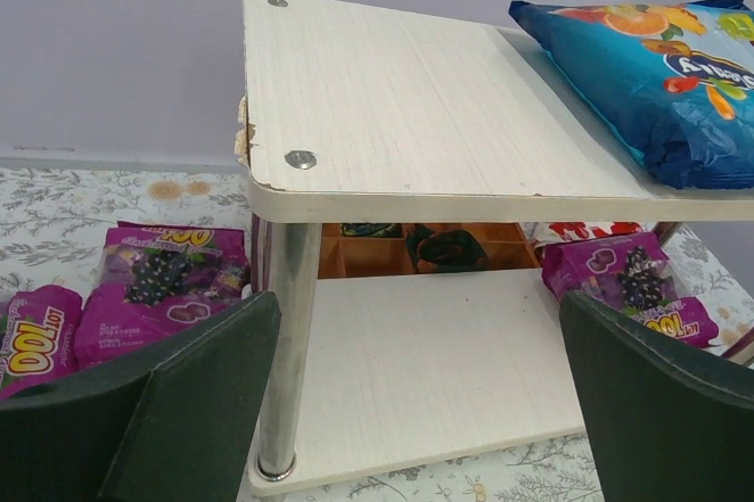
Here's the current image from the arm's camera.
<question>How much more forward travel do the fingers need to be level with the brown divided box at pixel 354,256?</question>
<answer>27.7 cm</answer>
<question>Please say whether the brown divided box lies to the right of the robot's hand.</question>
<answer>No</answer>
<question>how far left-right is the magenta bag at pixel 173,277 relative to the hand</question>
<answer>Left: 24.9 cm</answer>
